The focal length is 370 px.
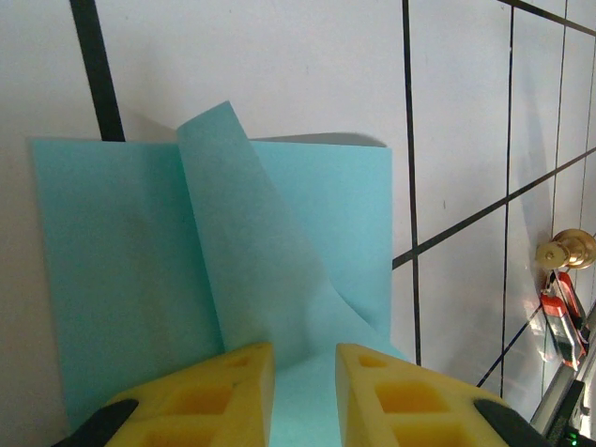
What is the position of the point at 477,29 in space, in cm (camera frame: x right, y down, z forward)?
(7.8, -8.4, 16.0)

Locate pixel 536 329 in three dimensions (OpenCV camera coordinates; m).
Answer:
(0.183, 0.081, 0.283)

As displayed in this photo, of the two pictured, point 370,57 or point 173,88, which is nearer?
point 173,88

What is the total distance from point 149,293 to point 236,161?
0.033 m

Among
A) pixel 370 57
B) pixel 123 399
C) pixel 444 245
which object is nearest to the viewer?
pixel 123 399

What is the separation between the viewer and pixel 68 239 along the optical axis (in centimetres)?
6.3

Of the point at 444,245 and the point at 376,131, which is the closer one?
the point at 376,131

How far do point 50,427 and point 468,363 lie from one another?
0.191m

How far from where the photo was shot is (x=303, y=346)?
98 mm

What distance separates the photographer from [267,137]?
90 millimetres

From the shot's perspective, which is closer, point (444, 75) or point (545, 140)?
point (444, 75)

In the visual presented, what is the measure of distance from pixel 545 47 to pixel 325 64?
0.203m

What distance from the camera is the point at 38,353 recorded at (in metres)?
0.062

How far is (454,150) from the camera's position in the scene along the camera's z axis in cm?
15.7

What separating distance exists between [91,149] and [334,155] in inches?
2.48

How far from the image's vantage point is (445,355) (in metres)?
0.173

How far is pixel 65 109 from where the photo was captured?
61mm

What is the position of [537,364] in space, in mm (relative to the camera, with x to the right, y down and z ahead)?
(194, 115, 298)

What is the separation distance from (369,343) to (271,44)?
0.303ft

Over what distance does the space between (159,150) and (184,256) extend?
22 mm

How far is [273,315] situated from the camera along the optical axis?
0.090 metres

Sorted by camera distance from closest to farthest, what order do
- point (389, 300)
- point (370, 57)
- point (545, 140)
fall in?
point (370, 57)
point (389, 300)
point (545, 140)

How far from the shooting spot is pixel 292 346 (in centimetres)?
9.5
